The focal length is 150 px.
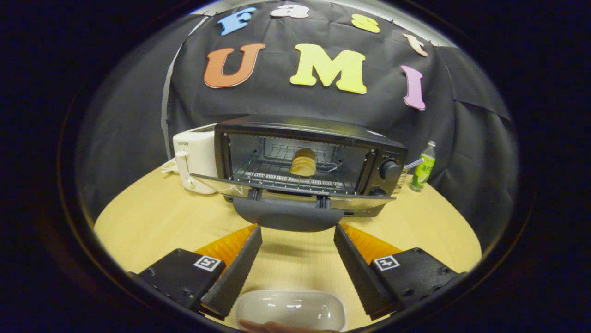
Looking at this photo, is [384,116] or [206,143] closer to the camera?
[206,143]

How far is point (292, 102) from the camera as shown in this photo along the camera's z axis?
62.6 cm

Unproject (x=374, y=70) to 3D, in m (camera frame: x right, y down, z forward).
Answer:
(0.403, -0.600, 0.545)

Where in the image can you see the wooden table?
(152,217)

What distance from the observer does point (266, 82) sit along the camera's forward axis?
58.5 centimetres

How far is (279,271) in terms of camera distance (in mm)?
151

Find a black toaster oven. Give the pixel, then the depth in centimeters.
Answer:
[314, 138], 21.5 centimeters

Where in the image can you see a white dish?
[291, 309]

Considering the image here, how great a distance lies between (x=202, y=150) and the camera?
0.277 meters

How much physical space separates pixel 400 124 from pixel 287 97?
623 mm

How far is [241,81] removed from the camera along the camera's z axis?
572mm

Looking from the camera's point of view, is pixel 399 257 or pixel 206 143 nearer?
pixel 399 257

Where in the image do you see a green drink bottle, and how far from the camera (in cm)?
[423, 167], 39.2 cm

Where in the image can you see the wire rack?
(277, 166)

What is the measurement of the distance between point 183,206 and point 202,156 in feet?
0.457

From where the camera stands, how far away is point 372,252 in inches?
3.35

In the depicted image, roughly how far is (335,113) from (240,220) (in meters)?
0.635

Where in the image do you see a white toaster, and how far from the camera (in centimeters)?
[196,159], 28.2 centimeters

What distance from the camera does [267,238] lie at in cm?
21.9

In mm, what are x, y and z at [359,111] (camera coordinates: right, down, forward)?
(292, -320, 636)

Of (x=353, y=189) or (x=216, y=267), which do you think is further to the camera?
(x=353, y=189)

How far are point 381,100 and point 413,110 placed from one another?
0.794 feet

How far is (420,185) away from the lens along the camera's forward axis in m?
0.409
